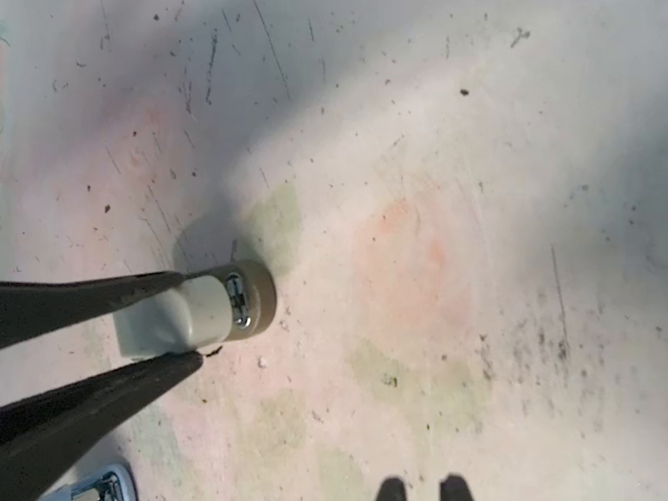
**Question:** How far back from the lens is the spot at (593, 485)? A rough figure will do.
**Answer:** 5 inches.

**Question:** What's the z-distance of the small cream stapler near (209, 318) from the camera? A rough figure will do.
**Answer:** It's about 7 inches away.

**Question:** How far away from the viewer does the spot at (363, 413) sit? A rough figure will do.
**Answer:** 7 inches from the camera.

